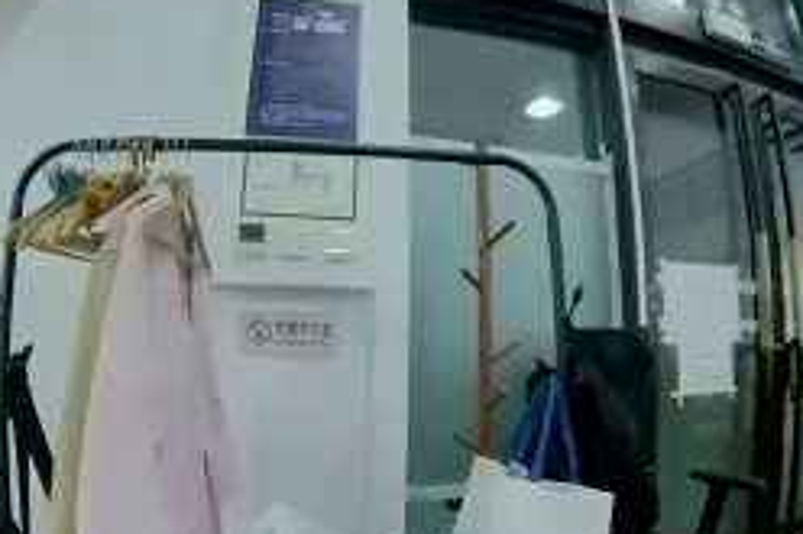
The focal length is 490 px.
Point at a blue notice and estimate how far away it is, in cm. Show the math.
Position in the image: (305, 40)
Edge pixels: (253, 66), (357, 72)
Span in the image = sqrt((357 - 253)^2 + (72 - 66)^2) = 104 px
Real span: about 28.8 cm
Depth = focal length * real span / span in the image = 490 * 28.8 / 104 = 135.7 cm
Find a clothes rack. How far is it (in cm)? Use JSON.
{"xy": [76, 144], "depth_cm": 81.0}
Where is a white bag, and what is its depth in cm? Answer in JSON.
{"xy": [552, 529], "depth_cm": 71.6}
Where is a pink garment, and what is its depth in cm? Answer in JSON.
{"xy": [157, 445], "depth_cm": 58.1}
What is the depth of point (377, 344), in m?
1.261
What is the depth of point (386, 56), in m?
1.310
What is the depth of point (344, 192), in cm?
126.1
